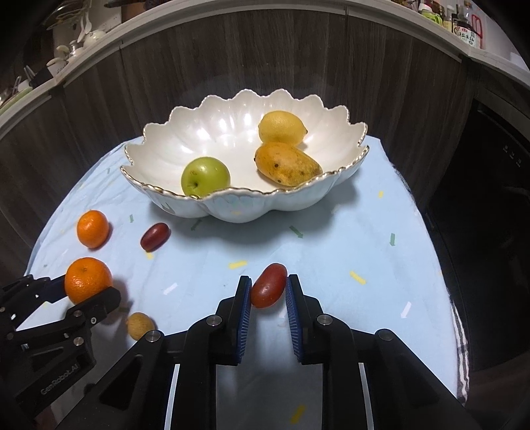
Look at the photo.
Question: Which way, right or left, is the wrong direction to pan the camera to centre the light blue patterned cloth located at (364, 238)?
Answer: left

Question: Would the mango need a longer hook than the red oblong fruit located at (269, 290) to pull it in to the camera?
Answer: yes

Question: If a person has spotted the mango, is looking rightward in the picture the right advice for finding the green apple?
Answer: no

